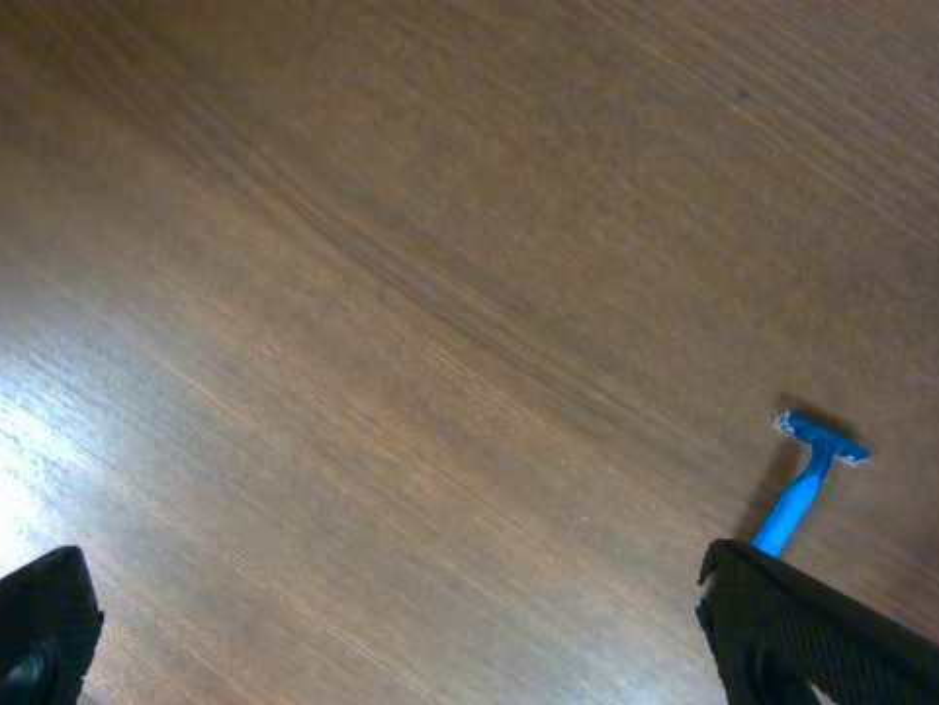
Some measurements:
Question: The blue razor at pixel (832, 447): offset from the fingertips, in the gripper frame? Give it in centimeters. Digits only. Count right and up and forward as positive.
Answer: (20.8, -10.4, 18.6)

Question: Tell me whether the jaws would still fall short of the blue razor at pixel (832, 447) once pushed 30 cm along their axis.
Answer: no

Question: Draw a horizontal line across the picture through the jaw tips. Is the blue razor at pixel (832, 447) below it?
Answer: no

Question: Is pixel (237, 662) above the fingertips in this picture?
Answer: no

